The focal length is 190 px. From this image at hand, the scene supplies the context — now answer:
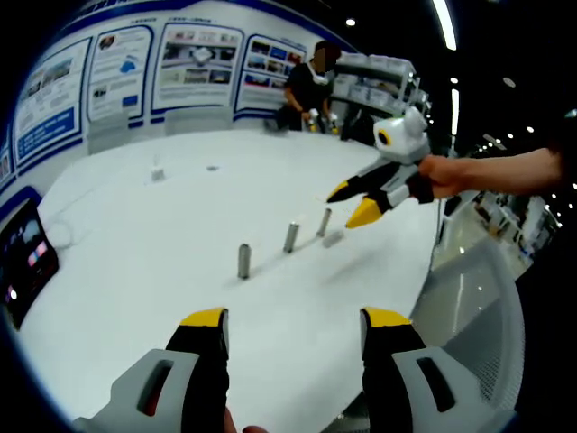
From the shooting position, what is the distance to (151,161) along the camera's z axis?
0.51 meters

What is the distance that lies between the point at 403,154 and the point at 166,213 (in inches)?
16.52

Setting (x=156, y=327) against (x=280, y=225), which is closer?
(x=156, y=327)

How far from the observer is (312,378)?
15.4 cm

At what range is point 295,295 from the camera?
9.62 inches

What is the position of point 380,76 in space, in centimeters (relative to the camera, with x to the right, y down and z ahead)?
(121.4, -196.5, 183.8)

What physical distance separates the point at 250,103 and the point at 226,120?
137.6 centimetres

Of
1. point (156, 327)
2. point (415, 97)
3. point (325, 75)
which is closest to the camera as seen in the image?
point (156, 327)

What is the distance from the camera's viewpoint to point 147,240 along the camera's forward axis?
0.838 feet

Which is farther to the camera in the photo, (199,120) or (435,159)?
(199,120)

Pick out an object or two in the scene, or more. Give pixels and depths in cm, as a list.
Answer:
- pins [244,260]: 22.7 cm

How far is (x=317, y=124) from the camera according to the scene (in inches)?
59.98

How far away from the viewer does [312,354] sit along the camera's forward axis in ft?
0.58

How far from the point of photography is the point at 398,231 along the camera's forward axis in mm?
438

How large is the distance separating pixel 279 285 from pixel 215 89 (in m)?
2.26

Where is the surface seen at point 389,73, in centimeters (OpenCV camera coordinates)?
(121.6, -182.2, 160.6)

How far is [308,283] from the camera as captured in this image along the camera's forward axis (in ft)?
0.87

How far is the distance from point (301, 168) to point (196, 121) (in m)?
0.72
